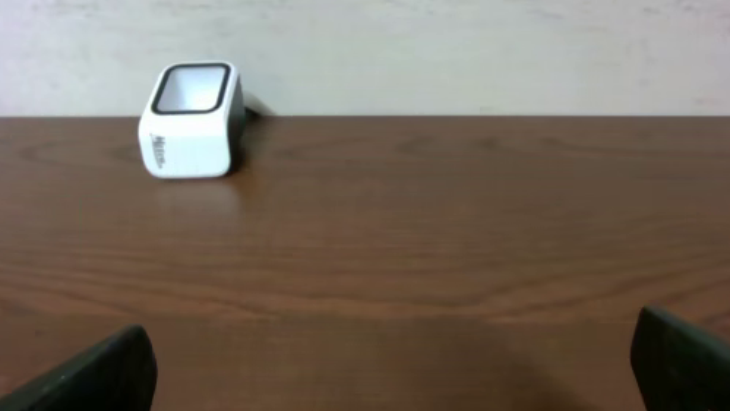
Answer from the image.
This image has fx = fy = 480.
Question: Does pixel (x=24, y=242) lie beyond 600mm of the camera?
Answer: Nope

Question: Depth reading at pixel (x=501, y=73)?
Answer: 553mm

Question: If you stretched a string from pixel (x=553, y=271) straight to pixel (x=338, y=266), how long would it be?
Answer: 162mm

